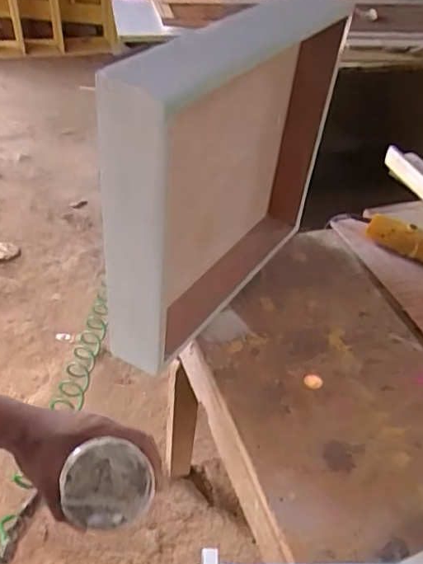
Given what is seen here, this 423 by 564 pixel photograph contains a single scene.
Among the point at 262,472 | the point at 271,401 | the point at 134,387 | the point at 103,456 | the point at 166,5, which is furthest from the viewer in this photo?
the point at 166,5

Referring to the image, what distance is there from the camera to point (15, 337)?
194.4 centimetres

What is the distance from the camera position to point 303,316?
1022 millimetres

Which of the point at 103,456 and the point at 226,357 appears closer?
the point at 103,456

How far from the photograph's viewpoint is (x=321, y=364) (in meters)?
0.94

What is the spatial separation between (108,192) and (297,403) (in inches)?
17.33

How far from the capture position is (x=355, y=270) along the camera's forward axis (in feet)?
3.78

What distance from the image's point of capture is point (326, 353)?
95.8 cm

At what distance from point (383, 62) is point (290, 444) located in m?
2.01

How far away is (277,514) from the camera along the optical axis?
28.69 inches

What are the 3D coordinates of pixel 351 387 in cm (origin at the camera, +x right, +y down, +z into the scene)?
(23.7, 18.0, 90.7)

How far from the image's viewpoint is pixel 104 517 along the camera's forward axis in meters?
0.46

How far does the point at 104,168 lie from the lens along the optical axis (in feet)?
2.28

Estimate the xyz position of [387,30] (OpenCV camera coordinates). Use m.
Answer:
(0.740, -1.046, 2.377)

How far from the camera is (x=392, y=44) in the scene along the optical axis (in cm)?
238.1

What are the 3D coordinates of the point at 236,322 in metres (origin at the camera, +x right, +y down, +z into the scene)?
(0.046, 0.076, 1.001)

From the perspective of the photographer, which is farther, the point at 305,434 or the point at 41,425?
the point at 305,434

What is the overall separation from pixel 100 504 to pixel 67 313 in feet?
5.31

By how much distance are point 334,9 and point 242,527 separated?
1.21 meters

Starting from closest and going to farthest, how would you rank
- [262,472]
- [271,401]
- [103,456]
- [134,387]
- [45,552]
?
[103,456], [262,472], [271,401], [45,552], [134,387]

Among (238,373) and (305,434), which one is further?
(238,373)

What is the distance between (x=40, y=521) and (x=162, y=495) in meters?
0.33

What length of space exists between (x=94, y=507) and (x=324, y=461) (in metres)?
0.44
